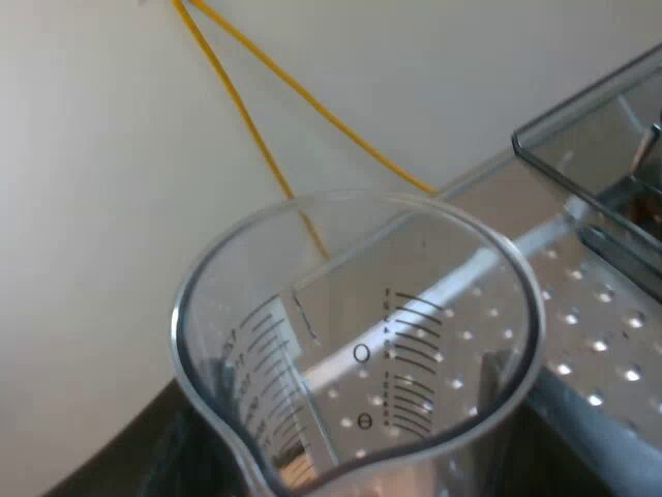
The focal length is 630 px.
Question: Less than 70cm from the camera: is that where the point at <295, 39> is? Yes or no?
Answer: No.

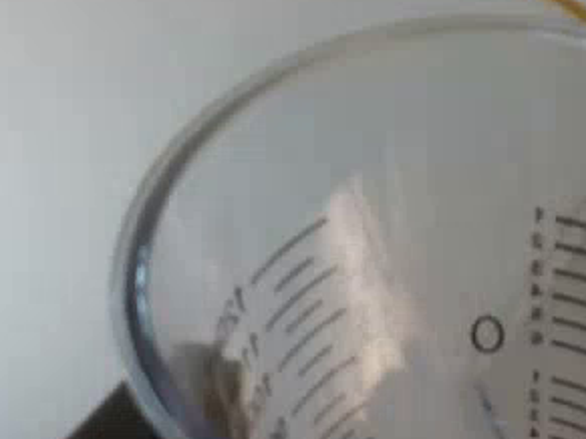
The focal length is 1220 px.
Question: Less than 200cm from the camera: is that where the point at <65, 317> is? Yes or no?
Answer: Yes.

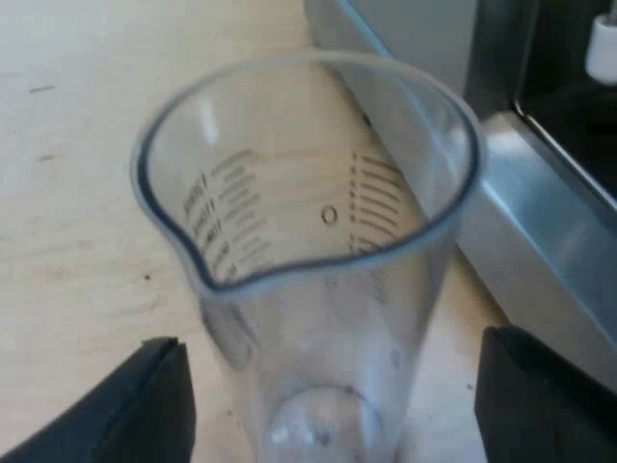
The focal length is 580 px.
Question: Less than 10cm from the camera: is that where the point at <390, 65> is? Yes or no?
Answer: No.

